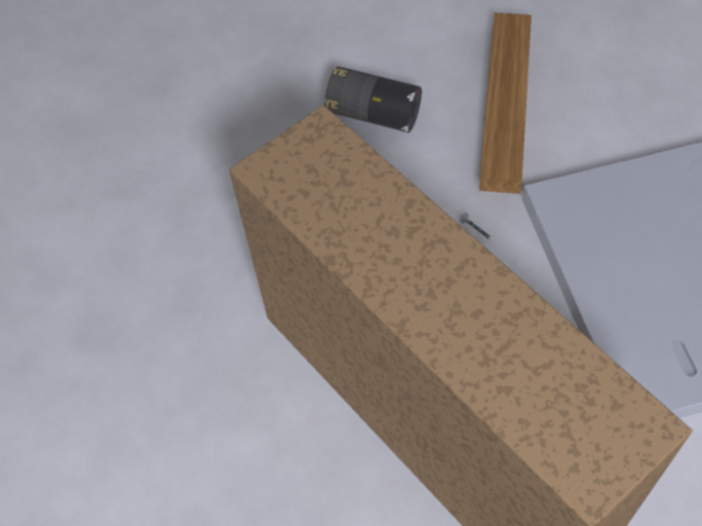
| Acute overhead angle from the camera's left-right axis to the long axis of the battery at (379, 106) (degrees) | 20 |
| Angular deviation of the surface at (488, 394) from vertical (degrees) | 90 |
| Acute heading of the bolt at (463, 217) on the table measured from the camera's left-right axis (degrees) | 46 |
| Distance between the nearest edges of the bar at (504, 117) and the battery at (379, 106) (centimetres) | 4.6 |
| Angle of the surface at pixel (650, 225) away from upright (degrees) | 90 |
